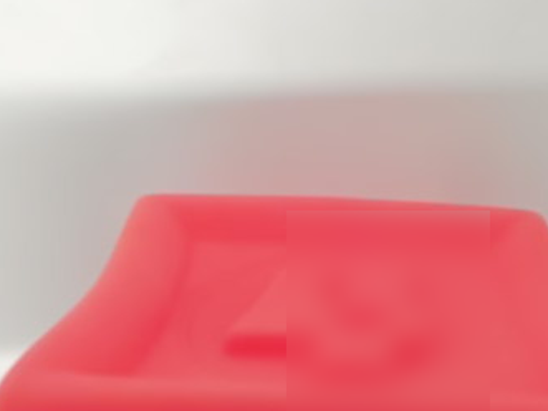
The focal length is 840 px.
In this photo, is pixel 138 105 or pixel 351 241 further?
pixel 138 105

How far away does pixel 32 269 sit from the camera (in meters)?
0.14

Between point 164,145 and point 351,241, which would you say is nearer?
point 351,241

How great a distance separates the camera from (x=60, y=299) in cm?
14.3

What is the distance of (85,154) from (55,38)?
0.71 inches

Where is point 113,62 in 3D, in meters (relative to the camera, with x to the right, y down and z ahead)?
(-0.024, -0.022, 0.131)

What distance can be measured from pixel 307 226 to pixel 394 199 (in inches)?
1.28

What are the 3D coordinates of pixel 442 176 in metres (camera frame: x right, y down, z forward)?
(0.027, -0.005, 0.130)

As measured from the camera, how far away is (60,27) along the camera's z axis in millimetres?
130

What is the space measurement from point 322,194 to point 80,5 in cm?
4.6

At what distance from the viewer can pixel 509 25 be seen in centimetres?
12.3

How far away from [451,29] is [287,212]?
4.1 centimetres

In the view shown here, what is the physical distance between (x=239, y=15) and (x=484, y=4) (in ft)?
0.12

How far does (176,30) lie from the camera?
12.8cm

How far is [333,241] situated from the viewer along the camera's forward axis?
102mm

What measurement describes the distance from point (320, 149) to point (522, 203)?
33 millimetres

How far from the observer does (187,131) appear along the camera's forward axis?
0.13 m

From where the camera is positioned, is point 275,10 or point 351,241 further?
point 275,10

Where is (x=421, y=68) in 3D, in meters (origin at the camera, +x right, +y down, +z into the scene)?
(0.022, -0.021, 0.126)

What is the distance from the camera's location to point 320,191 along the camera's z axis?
133mm

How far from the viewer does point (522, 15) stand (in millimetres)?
122
